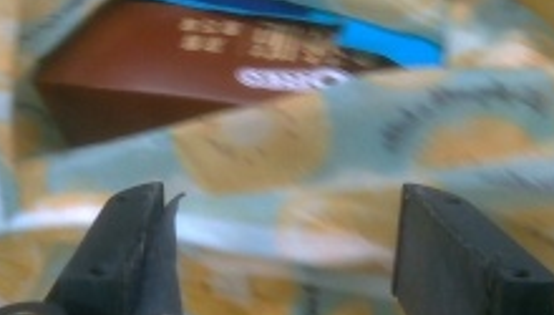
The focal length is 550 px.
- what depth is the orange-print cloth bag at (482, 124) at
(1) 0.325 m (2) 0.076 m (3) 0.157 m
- 3
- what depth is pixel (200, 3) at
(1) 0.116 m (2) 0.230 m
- 2
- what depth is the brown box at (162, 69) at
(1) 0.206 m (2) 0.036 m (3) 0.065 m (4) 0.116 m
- 1
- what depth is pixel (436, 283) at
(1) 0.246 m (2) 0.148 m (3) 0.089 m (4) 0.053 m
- 3
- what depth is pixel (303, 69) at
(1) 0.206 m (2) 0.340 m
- 1
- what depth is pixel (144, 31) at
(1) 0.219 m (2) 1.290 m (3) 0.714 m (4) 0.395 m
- 1
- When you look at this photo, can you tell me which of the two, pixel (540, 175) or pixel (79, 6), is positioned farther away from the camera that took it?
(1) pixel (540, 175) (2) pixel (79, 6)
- 2
